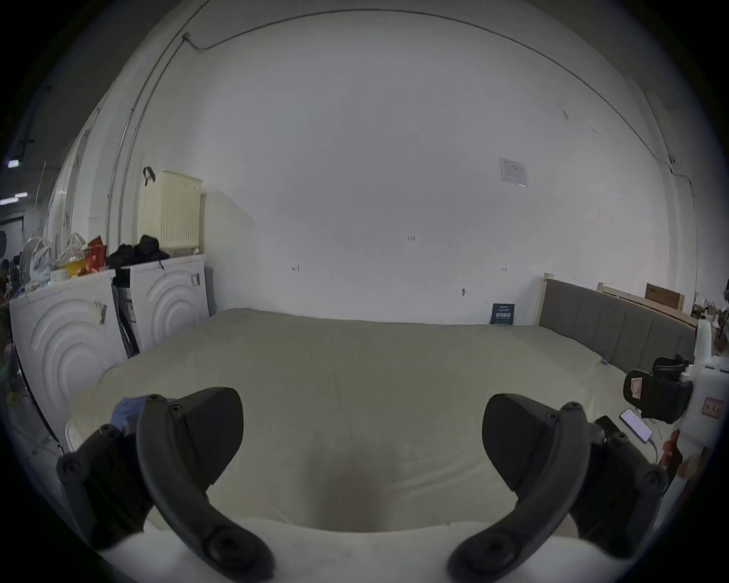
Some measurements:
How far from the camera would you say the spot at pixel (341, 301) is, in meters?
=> Approximately 1.22 meters.
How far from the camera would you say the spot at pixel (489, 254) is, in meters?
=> Approximately 1.13 meters.
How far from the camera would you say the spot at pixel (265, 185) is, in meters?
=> Approximately 1.10 meters.
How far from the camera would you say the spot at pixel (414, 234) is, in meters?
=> Approximately 1.13 meters.
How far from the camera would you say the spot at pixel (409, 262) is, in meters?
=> Approximately 1.16 meters.
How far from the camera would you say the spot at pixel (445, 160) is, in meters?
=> Approximately 1.03 meters.
